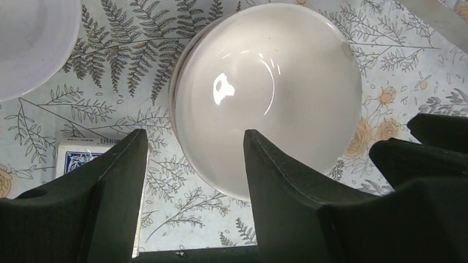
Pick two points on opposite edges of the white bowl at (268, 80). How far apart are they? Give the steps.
Physical span ≈ 11.5 cm
Edge pixels: (176, 129), (357, 65)
Span in pixels = √((357 − 176)² + (129 − 65)²) = 192 px
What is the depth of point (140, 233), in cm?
26.4
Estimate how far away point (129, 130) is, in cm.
25.3
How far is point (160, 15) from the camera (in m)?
0.248
